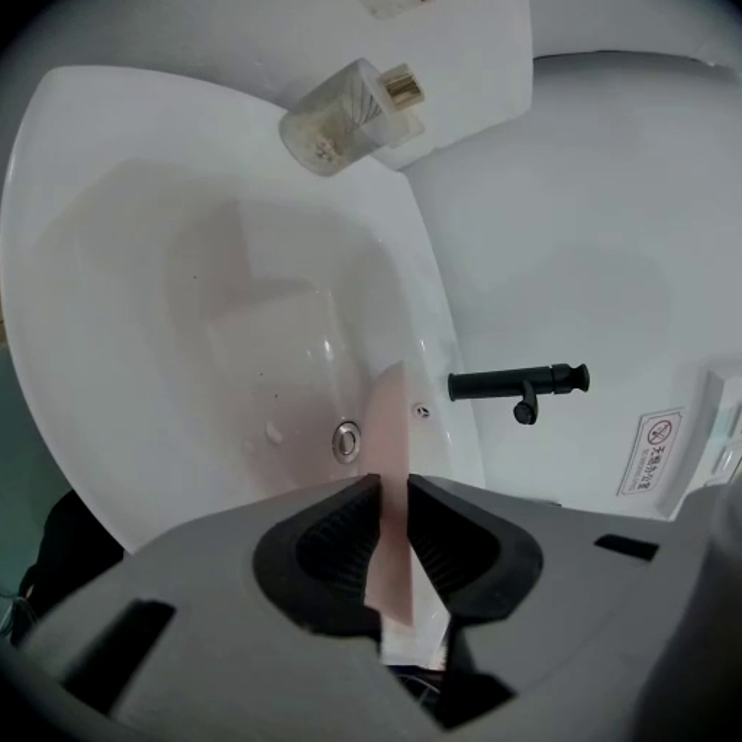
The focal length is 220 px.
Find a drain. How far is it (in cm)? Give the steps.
Pixel: (347, 438)
Endpoints: (346, 420), (346, 463)
Size in pixels = 463 - 420 = 43 px
Actual size: about 6.2 cm
Depth = focal length * actual size / size in pixels = 220 * 6.2 / 43 = 31.7 cm
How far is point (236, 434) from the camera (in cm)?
17.0
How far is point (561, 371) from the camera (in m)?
0.254
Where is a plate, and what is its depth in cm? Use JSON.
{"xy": [393, 507], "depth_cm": 9.9}
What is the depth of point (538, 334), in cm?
33.4
